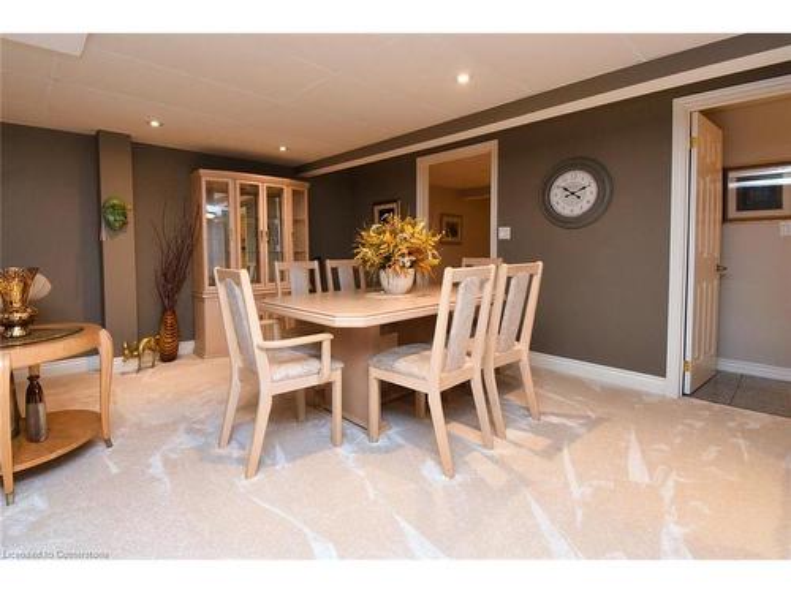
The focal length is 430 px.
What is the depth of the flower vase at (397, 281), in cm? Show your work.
Endpoints: (379, 281), (414, 281)
Physical span ~ 23.2 cm
Span in the image = 414 - 379 = 35 px
Depth = focal length * physical span / span in the image = 430 * 23.2 / 35 = 285.0 cm
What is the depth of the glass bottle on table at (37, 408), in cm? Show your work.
Endpoints: (34, 374), (37, 443)
Physical span ~ 33.2 cm
Span in the image = sqrt((37 - 34)**2 + (443 - 374)**2) = 69 px
Depth = focal length * physical span / span in the image = 430 * 33.2 / 69 = 206.9 cm
